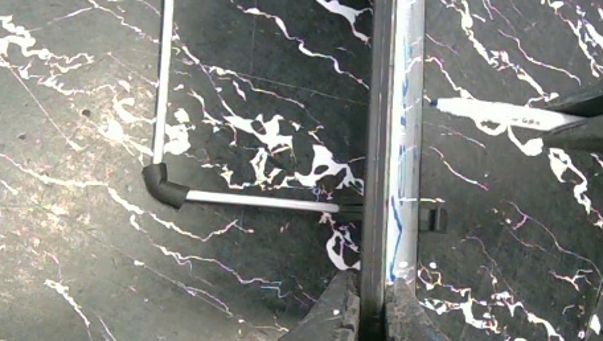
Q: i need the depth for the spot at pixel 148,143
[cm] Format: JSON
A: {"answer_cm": 30.2}
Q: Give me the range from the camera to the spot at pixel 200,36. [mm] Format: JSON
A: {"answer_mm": 325}
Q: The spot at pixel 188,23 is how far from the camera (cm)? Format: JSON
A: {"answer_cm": 32.4}
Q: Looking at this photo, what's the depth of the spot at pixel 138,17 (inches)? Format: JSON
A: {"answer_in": 12.4}
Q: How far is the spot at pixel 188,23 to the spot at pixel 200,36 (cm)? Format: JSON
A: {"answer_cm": 0.9}
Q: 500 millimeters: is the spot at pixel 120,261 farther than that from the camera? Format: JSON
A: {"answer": false}
